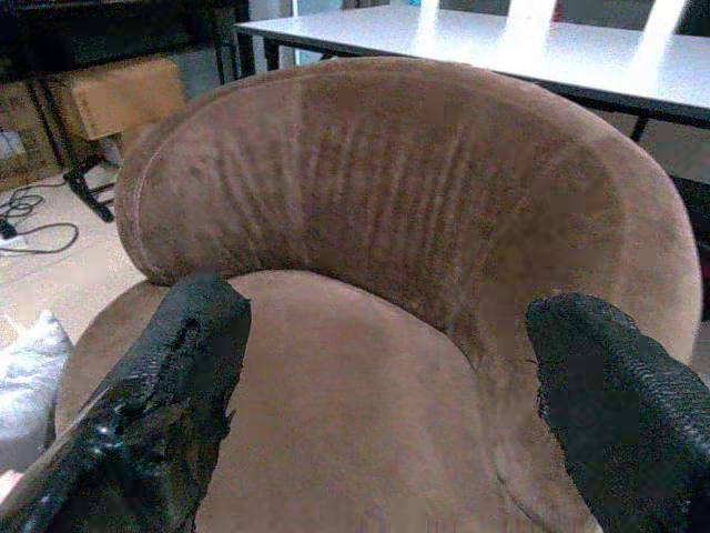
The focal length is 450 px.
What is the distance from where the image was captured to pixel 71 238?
161.7 cm

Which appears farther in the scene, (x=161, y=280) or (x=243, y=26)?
(x=243, y=26)

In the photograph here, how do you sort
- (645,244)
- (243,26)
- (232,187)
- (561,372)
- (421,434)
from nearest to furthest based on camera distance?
(561,372), (645,244), (421,434), (232,187), (243,26)

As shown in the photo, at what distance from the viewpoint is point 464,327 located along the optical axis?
68.1cm

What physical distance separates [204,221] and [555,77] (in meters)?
0.629

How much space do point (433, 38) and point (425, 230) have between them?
20.95 inches

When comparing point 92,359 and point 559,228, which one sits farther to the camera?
point 92,359

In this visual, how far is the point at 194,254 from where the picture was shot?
2.610 feet

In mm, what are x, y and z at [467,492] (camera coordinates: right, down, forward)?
(128, 265, 523)

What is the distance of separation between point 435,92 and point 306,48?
1.366 ft

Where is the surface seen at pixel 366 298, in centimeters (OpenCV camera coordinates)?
(1.7, 6.1, 80.1)

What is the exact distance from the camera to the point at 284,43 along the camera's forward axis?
3.345ft

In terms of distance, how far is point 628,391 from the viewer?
71 millimetres

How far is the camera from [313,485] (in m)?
0.508

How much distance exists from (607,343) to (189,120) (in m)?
0.796

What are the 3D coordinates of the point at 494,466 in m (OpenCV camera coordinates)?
(0.166, 0.245, 0.545)

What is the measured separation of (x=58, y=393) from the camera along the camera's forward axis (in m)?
0.656

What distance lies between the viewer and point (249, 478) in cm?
51.2

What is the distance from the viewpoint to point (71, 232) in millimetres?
1643

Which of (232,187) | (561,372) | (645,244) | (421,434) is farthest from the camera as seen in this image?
(232,187)

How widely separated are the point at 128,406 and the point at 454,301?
653mm

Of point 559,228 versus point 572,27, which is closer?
point 559,228

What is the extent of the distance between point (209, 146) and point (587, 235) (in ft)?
1.936
